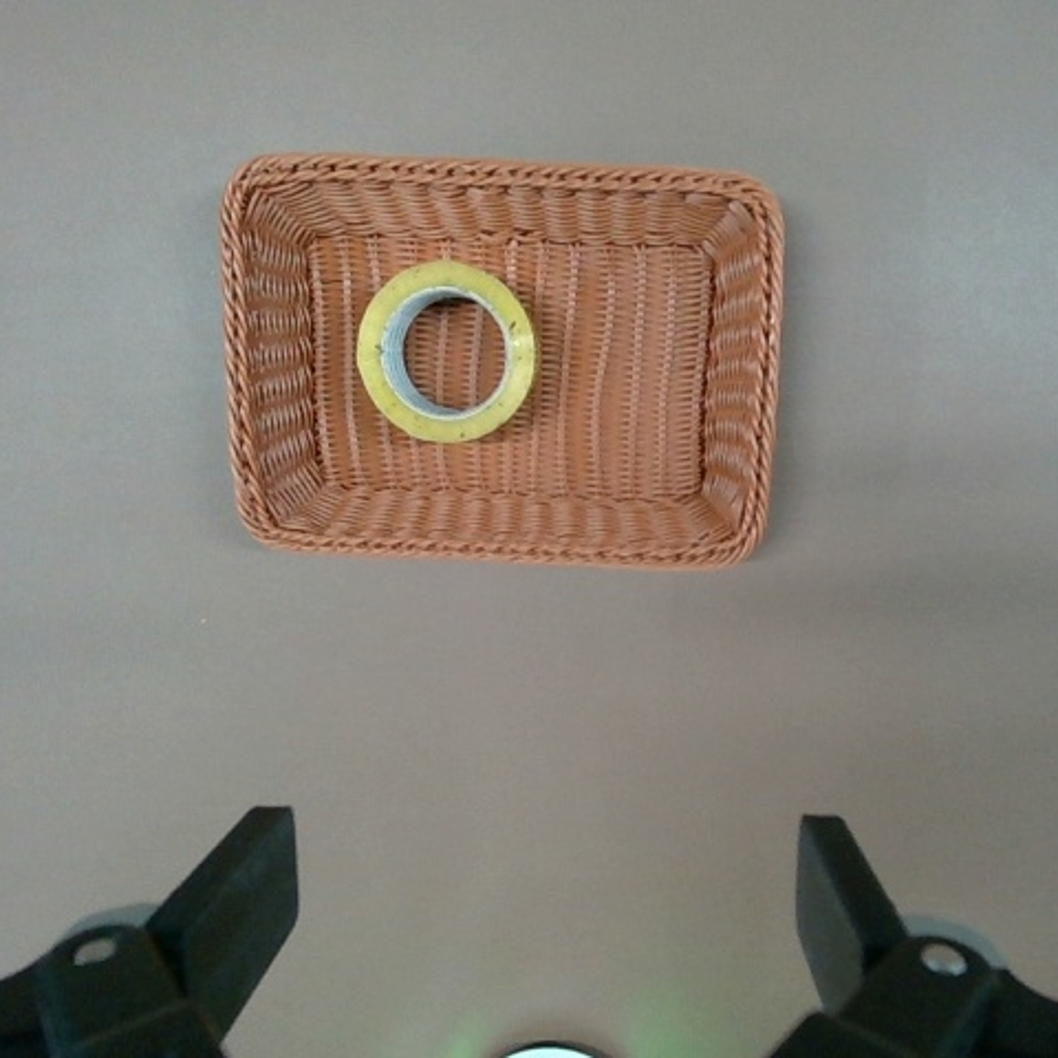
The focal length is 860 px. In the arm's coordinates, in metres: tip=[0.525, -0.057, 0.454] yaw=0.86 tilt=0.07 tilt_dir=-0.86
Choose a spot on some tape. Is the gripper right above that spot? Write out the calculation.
Tape: at (435, 281)
Spot straight below the gripper: (593, 536)
Gap right in the image ≈ -0.093 m
Gap up in the image ≈ 0.164 m
Image right, in the arm's axes = (cos(yaw), sin(yaw)) = (cos(0.86), sin(0.86)) = (0.652, 0.758)
Image up, in the arm's axes = (-sin(yaw), cos(yaw)) = (-0.758, 0.652)
Move = gap right * image right + gap up * image up = -0.093 * (0.652, 0.758) + 0.164 * (-0.758, 0.652) = (-0.185, 0.036) m
Target = tip + move = (0.525, -0.057) + (-0.185, 0.036) = (0.340, -0.021) m
Distance to move = sqrt((-0.185)^2 + 0.036^2) = 0.188 m
Lined up (within 0.02 m)? 0.188 >= 0.02, so no
